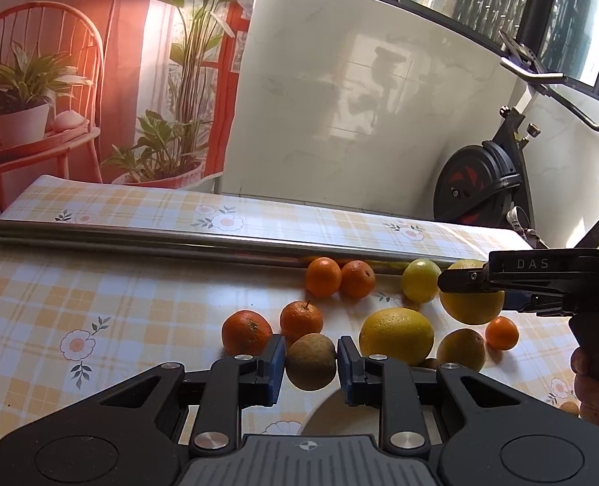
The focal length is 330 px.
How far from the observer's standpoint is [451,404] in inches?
2.88

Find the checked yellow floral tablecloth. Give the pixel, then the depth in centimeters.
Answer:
[138, 306], 26.4 centimeters

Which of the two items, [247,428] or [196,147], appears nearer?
[247,428]

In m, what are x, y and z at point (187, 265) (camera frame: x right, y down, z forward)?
(-0.113, 0.022, 0.322)

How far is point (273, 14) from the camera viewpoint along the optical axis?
41.97 inches

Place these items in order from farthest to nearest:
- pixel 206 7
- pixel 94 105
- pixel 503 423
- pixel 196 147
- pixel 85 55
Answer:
pixel 196 147 → pixel 206 7 → pixel 94 105 → pixel 85 55 → pixel 503 423

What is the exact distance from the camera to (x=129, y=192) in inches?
16.70

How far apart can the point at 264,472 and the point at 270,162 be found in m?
1.44

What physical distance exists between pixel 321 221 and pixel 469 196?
3.441 feet

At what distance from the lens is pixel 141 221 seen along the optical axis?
0.37 metres

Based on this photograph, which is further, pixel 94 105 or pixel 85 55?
pixel 94 105

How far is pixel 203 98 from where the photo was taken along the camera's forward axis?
0.95 meters

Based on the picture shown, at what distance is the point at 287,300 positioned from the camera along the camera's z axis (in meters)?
0.31

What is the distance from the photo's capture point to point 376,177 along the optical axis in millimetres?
1561

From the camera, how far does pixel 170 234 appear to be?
31.2cm

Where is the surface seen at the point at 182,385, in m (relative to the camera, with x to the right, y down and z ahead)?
(-0.035, 0.042, 0.088)

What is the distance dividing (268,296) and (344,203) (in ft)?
4.42

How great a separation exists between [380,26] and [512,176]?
79.9cm
